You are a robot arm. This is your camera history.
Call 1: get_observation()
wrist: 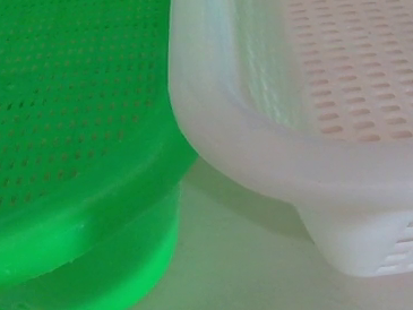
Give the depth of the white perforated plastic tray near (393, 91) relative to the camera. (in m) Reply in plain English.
Its depth is about 0.223 m.

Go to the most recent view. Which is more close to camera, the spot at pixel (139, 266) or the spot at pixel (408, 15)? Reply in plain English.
The spot at pixel (139, 266) is closer to the camera.

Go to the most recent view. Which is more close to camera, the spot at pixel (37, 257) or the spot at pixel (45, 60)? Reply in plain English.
That would be the spot at pixel (37, 257).

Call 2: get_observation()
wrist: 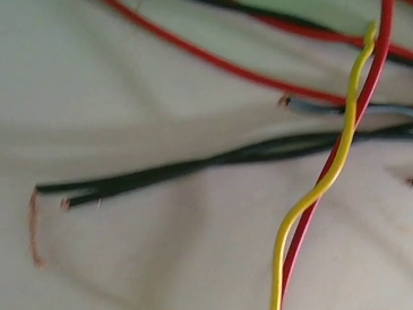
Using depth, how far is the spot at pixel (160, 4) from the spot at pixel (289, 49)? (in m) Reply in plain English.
Estimated: 0.045 m.

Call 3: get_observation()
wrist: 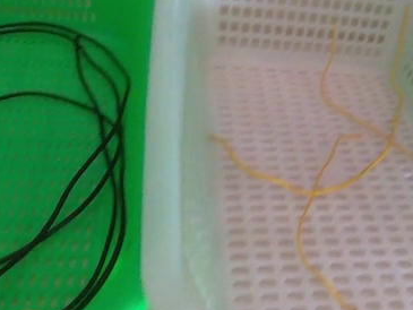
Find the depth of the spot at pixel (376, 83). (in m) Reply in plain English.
I'd estimate 0.418 m.

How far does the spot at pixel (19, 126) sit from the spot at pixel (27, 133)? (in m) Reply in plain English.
About 0.011 m.

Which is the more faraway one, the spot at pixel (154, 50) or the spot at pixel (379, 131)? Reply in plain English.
Farther: the spot at pixel (379, 131)

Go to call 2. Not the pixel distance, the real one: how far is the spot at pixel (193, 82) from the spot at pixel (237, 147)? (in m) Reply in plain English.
Approximately 0.025 m.

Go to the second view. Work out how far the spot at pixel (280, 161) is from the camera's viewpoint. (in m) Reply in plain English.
Roughly 0.145 m.

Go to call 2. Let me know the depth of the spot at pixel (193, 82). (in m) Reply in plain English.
Around 0.146 m.

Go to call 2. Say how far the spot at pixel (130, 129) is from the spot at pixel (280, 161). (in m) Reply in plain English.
roughly 0.048 m

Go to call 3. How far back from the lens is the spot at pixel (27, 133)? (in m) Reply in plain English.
The camera is 0.340 m from the spot at pixel (27, 133).

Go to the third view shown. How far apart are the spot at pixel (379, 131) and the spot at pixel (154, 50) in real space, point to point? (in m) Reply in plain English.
Looks like 0.214 m.

